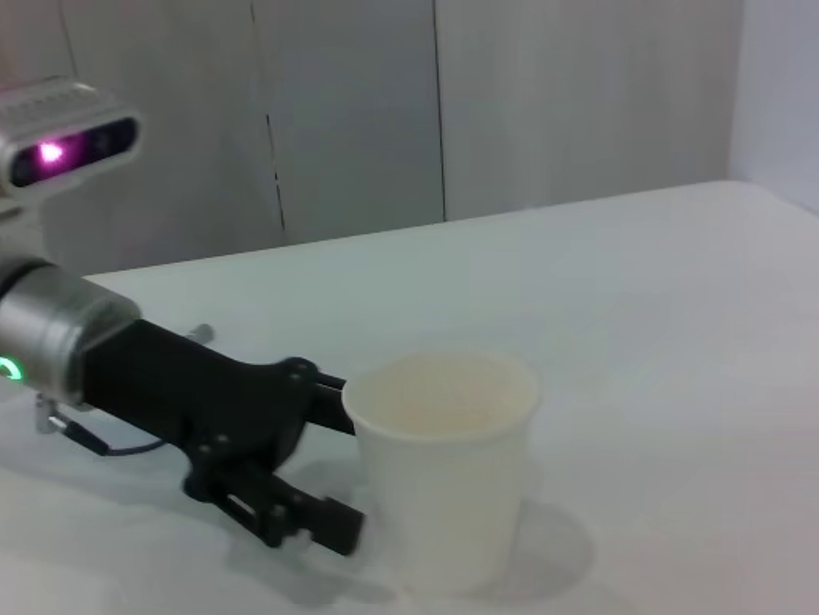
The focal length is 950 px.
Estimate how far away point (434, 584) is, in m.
0.387
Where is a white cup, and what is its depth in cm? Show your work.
Pixel: (439, 417)
Opposite edges: (429, 353), (497, 577)
Size in pixels = sqrt((497 - 429)^2 + (577 - 353)^2) = 234 px
Real size ≈ 9.7 cm
Distance = focal length * real size / size in pixels = 950 * 9.7 / 234 = 39.4 cm
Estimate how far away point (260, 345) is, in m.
0.605
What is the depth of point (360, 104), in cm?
176.5
